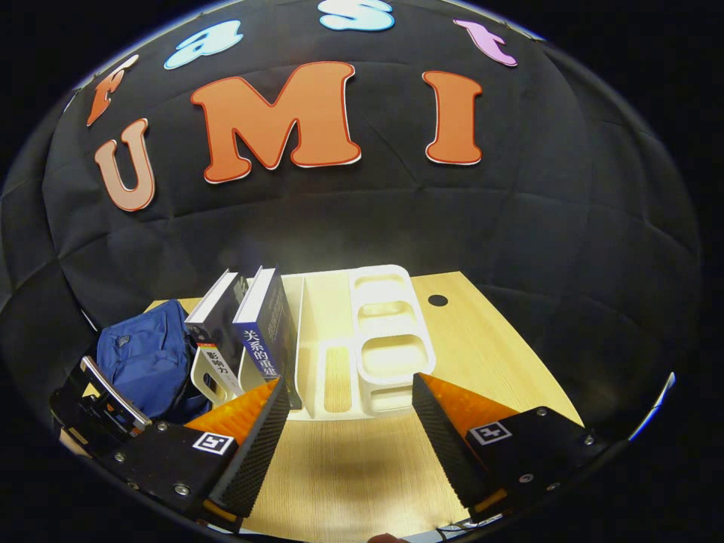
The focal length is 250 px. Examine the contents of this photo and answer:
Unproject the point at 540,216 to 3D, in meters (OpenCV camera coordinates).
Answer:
(0.568, -0.197, 0.592)

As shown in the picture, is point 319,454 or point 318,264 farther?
point 318,264

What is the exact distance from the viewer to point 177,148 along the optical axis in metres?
0.356

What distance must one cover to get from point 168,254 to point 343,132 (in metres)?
0.590

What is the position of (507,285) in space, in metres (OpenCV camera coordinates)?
(0.508, 0.050, 0.732)

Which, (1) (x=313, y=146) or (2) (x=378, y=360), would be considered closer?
(2) (x=378, y=360)

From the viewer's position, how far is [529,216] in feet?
1.975

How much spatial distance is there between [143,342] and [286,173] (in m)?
0.532

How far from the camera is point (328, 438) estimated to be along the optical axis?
278mm

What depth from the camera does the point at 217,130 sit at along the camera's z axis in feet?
1.173

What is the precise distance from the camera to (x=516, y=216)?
61.4 cm

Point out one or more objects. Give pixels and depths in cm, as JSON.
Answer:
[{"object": "blue-spined book", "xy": [266, 332], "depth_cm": 25.9}, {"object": "grey-spined book", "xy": [215, 332], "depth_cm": 24.9}, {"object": "bookshelf", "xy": [387, 344], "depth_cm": 31.1}]

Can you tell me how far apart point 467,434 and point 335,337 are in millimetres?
441

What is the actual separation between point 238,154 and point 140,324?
1.659 feet

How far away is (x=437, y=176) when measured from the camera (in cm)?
51.9

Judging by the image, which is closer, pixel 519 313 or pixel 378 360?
pixel 378 360

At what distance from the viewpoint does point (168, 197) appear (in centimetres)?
42.9

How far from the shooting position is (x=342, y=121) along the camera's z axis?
0.407m
